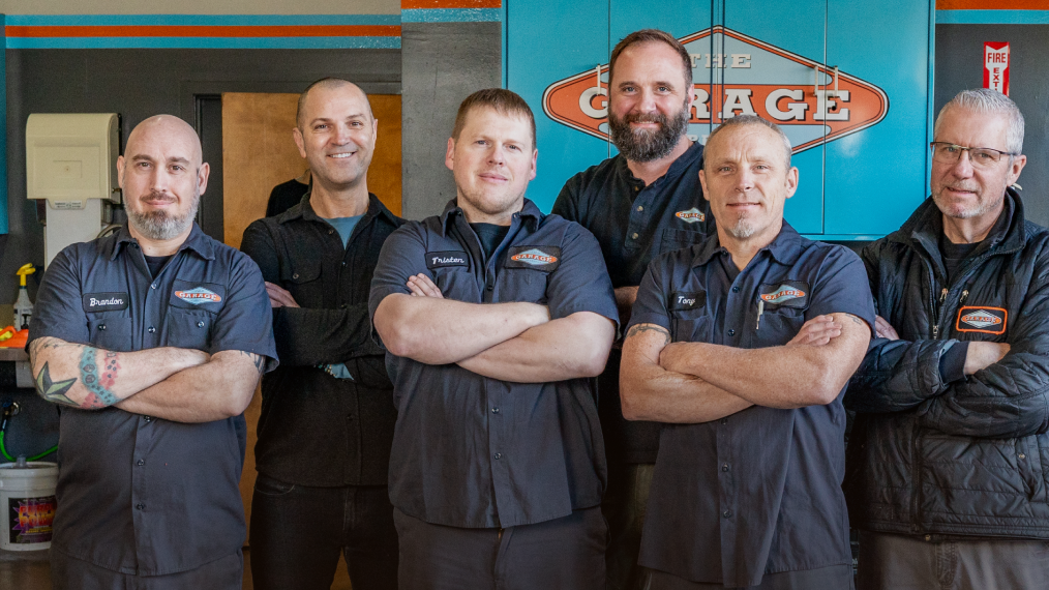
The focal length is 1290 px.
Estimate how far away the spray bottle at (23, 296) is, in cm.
595.3
